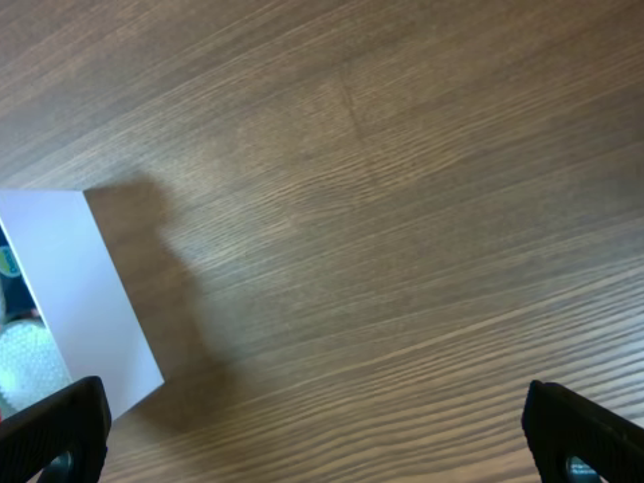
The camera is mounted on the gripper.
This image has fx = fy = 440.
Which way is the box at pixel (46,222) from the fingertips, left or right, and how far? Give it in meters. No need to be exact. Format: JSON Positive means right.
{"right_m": -0.22}
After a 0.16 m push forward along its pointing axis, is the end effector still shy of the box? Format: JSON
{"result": true}
